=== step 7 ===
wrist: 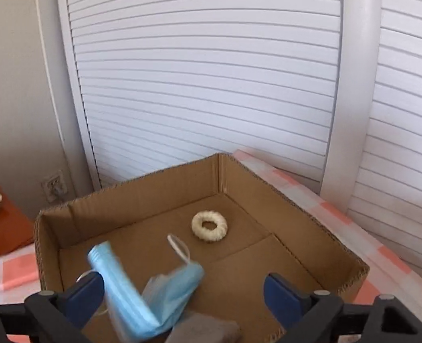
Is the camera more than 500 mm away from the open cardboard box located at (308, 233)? No.
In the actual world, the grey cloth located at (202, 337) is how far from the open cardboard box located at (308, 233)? The distance is about 147 mm.
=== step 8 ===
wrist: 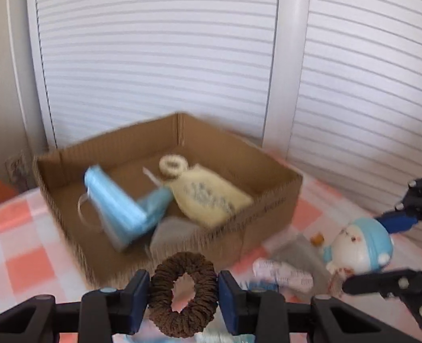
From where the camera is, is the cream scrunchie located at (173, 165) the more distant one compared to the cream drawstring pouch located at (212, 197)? Yes.
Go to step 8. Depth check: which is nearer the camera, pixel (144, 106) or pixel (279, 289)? Pixel (279, 289).
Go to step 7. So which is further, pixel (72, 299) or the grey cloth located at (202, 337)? The grey cloth located at (202, 337) is further away.
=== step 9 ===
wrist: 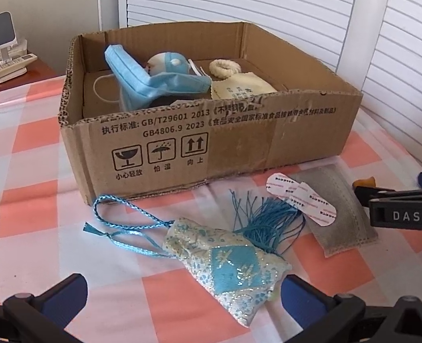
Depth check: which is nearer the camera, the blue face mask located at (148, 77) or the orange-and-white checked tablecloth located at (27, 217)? Should be the orange-and-white checked tablecloth.
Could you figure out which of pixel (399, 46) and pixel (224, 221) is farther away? Pixel (399, 46) is further away.
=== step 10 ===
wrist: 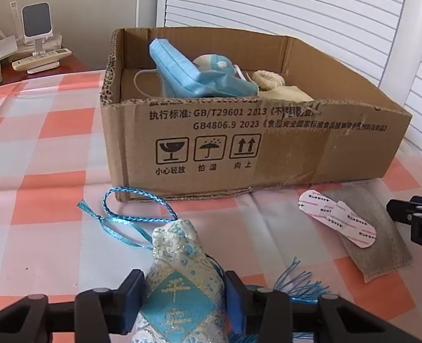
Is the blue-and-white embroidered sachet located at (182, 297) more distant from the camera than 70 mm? Yes.
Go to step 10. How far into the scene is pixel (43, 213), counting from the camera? It's roughly 188 mm from the lens.
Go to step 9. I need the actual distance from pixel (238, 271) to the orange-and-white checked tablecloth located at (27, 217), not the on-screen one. Estimated: 172 mm.
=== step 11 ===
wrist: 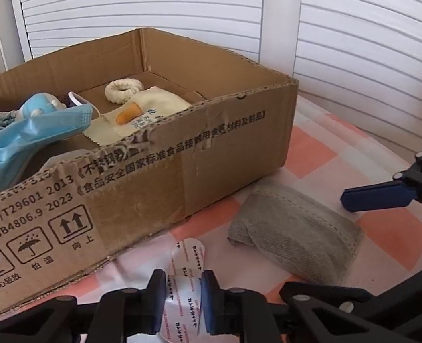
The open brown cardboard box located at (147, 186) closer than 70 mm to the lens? No.
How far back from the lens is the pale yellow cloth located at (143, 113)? I'd estimate 265 mm.
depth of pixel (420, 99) It's about 313 mm away.
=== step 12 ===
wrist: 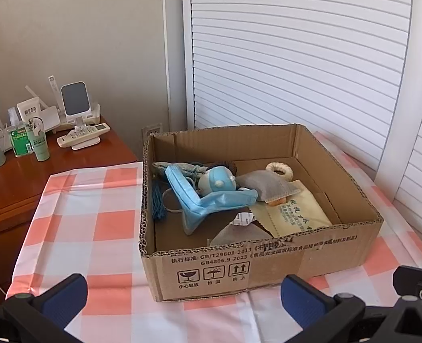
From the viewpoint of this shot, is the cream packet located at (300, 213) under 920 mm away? Yes.
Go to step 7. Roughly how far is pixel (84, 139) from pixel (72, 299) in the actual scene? The distance is about 900 mm.
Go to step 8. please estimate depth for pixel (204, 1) Estimated at 523 mm.
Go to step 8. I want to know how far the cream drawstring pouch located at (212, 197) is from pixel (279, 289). Approximately 145 mm.
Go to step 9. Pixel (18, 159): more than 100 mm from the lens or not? Yes.
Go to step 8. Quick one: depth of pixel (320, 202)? Roughly 422 mm from the viewpoint.
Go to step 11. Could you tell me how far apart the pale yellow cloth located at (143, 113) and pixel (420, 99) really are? Looks like 342 mm.
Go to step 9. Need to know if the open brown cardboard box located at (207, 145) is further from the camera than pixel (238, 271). Yes.
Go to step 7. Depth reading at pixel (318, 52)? Maybe 401 mm.
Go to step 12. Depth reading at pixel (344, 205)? 361 mm.
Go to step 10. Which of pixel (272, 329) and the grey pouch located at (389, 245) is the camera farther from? It would be the grey pouch located at (389, 245).
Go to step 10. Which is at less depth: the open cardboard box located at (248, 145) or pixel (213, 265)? Pixel (213, 265) sits closer.
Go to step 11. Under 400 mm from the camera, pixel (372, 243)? Yes.
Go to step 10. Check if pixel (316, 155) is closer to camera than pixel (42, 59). Yes.
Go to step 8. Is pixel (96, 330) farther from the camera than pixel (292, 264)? No.
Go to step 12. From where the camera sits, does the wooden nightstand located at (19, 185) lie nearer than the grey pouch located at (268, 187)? No.
